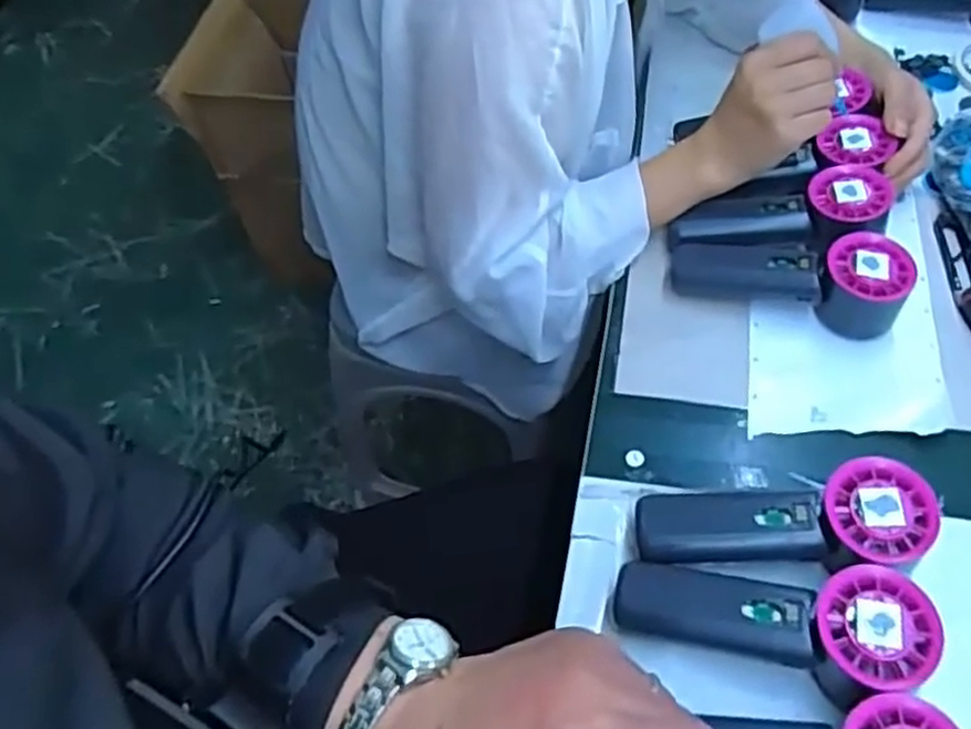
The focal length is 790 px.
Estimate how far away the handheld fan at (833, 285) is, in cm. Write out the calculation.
Opposite edges: (671, 282), (916, 282)
Real size ~ 17.0 cm
Apparent size = 916 - 671 = 245 px
Depth = focal length * real size / apparent size = 790 * 17.0 / 245 = 54.8 cm
